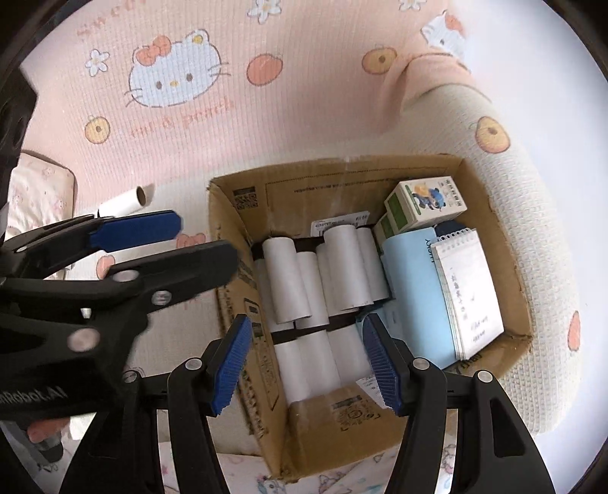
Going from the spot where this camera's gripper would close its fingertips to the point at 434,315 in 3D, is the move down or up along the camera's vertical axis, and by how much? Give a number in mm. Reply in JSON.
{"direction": "down", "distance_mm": 25}

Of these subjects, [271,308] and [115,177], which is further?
[115,177]

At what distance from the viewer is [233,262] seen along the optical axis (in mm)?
101

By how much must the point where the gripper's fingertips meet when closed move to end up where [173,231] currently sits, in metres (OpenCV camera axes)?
(-0.088, -0.052, 0.010)

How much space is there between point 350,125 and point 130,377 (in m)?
0.46

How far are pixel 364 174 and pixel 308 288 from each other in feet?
0.50

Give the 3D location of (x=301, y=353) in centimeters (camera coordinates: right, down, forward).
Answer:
(-0.3, 12.8, 28.5)

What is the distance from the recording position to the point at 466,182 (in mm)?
217

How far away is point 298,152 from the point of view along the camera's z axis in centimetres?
40.5

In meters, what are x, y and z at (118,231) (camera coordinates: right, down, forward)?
(-0.113, -0.014, 0.109)

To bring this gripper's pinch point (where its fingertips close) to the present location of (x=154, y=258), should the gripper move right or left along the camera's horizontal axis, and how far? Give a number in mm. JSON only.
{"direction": "left", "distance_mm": 56}

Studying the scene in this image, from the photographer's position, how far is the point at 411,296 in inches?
8.43

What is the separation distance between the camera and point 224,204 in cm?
20.0

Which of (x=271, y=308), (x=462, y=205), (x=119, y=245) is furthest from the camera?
(x=271, y=308)

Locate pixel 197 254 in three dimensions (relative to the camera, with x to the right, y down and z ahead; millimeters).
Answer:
(-42, 0, 86)

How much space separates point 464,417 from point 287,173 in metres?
0.21

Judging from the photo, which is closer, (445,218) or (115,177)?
(445,218)

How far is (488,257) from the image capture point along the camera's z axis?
0.20 meters

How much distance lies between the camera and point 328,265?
0.966 ft

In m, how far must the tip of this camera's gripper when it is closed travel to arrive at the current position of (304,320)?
0.17

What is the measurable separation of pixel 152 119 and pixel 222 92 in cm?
14.4

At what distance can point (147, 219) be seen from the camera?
121mm

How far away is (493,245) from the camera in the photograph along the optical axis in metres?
0.19

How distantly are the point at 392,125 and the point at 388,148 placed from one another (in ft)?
0.16

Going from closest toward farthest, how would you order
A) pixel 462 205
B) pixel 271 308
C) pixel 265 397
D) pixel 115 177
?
1. pixel 265 397
2. pixel 462 205
3. pixel 271 308
4. pixel 115 177

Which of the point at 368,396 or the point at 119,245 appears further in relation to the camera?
the point at 368,396

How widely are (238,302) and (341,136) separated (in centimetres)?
36.7
